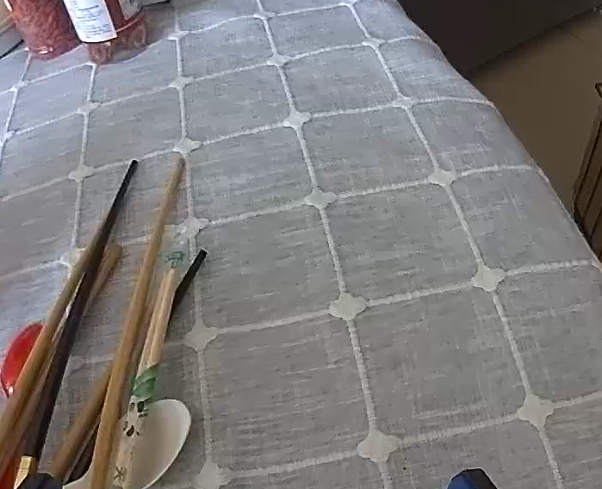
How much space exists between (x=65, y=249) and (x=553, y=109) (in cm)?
75.6

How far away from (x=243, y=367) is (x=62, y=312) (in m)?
0.102

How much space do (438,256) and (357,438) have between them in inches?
4.01

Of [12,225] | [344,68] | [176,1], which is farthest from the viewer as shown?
[176,1]

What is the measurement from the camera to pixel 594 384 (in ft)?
0.690

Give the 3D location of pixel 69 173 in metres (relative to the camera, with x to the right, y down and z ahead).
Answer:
(-0.152, -0.052, 0.329)

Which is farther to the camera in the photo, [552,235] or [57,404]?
[552,235]

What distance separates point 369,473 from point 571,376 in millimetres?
103

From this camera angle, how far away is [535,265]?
0.251 m

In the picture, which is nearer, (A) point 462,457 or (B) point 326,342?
(A) point 462,457

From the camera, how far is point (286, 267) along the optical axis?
26.7 cm

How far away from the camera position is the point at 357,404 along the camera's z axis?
0.721 ft

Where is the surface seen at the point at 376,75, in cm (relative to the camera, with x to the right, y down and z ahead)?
(5.3, -11.8, 35.3)

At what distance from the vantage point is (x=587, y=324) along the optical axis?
229mm

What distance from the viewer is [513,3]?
28.77 inches

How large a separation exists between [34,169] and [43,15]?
0.160 m

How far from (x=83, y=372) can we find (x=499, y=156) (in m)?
0.260

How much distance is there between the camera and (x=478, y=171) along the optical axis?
29.2 cm

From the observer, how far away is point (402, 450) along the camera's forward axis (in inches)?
8.02

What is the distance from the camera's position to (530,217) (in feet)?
0.886

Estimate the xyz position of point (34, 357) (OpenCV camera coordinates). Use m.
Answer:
(-0.132, 0.053, 0.234)

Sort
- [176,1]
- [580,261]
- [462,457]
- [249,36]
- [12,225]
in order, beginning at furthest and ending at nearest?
[176,1]
[249,36]
[12,225]
[580,261]
[462,457]
